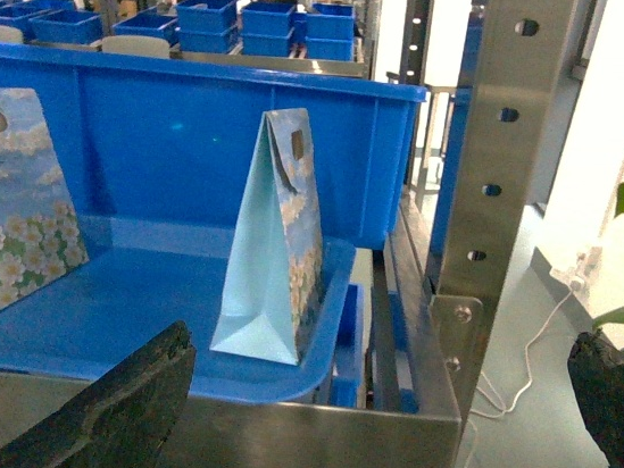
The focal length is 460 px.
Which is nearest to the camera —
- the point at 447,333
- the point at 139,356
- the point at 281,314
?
the point at 139,356

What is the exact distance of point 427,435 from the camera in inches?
8.60

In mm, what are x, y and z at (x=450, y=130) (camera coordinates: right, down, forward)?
(96, -73, 313)

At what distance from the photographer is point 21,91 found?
0.380 m

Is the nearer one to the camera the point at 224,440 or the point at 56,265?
the point at 224,440

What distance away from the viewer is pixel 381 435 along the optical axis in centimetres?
22.1

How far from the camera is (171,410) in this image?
3.60 inches

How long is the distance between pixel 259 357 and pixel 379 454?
0.100 metres

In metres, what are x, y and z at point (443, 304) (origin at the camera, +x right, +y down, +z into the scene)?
(0.097, 0.052, 0.333)

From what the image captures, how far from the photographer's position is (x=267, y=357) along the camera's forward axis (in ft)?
0.959

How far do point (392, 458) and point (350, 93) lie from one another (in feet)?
1.026

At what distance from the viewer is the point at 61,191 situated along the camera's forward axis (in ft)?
1.338

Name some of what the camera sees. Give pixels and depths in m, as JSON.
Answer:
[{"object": "flower gift bag", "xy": [18, 214], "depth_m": 0.363}, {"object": "steel upright post", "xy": [513, 157], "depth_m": 0.281}]

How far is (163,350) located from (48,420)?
21mm

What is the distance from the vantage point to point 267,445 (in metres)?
0.230

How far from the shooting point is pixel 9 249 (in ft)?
1.155

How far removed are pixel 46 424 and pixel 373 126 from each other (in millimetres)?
398

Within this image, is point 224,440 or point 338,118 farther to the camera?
point 338,118
